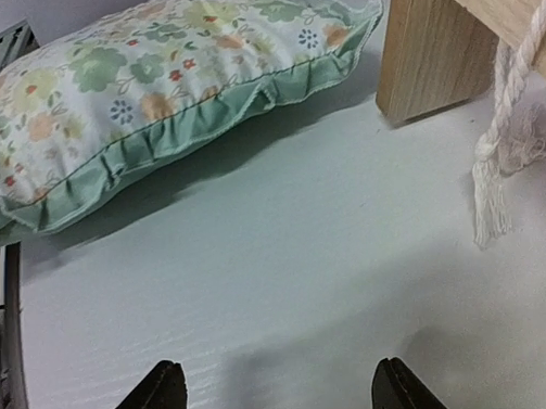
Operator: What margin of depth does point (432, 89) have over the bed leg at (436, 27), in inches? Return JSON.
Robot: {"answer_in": 1.3}
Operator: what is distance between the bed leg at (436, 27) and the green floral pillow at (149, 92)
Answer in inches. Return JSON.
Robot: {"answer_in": 5.0}
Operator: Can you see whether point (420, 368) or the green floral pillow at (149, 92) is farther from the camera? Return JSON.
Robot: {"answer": "green floral pillow at (149, 92)"}
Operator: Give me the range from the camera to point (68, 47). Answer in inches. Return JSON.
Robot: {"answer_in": 6.0}
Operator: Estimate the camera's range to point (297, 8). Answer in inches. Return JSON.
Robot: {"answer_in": 6.7}
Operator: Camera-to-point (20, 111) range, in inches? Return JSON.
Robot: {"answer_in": 5.6}
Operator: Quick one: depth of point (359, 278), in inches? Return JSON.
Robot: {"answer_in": 5.6}
